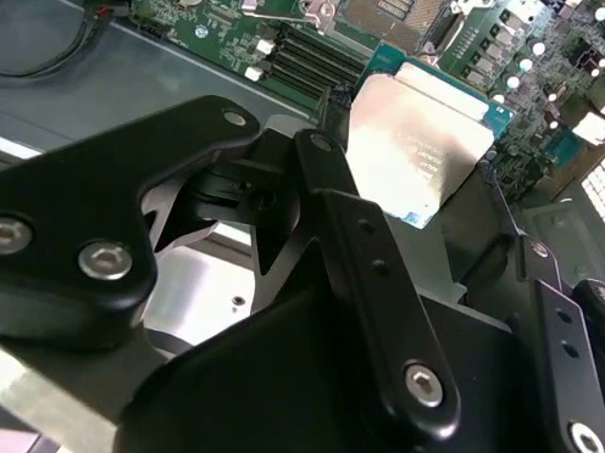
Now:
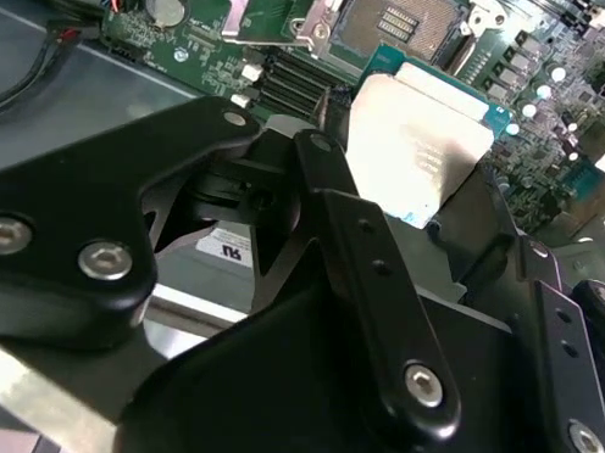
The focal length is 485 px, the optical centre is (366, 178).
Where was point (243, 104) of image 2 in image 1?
[256, 77]
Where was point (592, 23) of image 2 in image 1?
[567, 2]
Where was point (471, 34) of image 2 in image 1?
[460, 12]
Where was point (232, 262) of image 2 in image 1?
hidden
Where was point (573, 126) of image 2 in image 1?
[553, 96]
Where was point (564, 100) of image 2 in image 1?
[544, 73]
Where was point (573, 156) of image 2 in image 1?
[554, 125]
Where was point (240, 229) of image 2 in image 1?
hidden
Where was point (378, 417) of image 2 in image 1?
on the gripper
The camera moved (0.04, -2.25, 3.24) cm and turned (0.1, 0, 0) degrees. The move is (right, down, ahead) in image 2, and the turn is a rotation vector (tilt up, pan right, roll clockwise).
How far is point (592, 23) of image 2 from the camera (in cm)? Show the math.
Same point in image 1: (567, 2)
Lens distortion: small
Without the rotation = (567, 2) rotated by (-0.1, 0, 0) degrees = (567, 3)
Disparity in x = 567 − 592 = -25 px
Pixels from centre = 567 − 366 = 201 px
Depth = (focal length × move right − pixels from centre × move ahead) ÷ disparity = (485 × 0.04 − 201 × 3.24) ÷ (-25) = (19.4 − 651.24) ÷ (-25) = -631.84 ÷ (-25) = 25.3 cm
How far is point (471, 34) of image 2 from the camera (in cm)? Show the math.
Same point in image 1: (460, 12)
Lens distortion: small
Without the rotation = (460, 12) rotated by (-0.1, 0, 0) degrees = (460, 13)
Disparity in y = 13 − 34 = -21 px
Pixels from centre = 13 − 178 = -165 px
Depth = (focal length × move down − pixels from centre × move ahead) ÷ disparity = (485 × (-2.25) − (-165) × 3.24) ÷ (-21) = (-1091.25 − (-534.6)) ÷ (-21) = -556.65 ÷ (-21) = 26.5 cm
